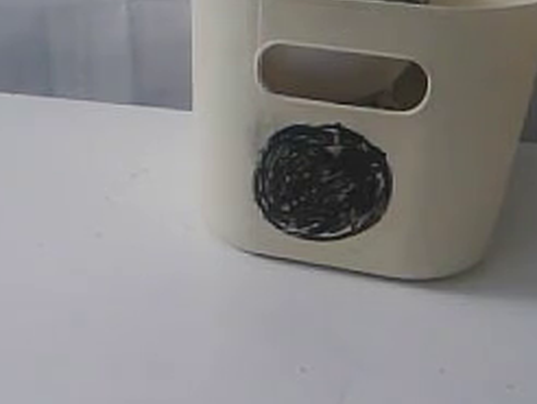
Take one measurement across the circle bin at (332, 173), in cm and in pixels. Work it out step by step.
Real size ≈ 18.1 cm
Edge pixels: (192, 67), (529, 96)
Apparent size = sqrt((529 - 192)^2 + (96 - 67)^2) = 338 px
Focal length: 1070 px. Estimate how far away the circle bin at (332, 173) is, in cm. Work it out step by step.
Depth = focal length * real size / apparent size = 1070 * 18.1 / 338 = 57.3 cm
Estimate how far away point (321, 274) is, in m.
0.598
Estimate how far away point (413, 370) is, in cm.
51.8
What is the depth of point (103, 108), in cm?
83.0
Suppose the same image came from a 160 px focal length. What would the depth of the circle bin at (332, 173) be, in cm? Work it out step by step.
Depth = focal length * real size / apparent size = 160 * 18.1 / 338 = 8.6 cm
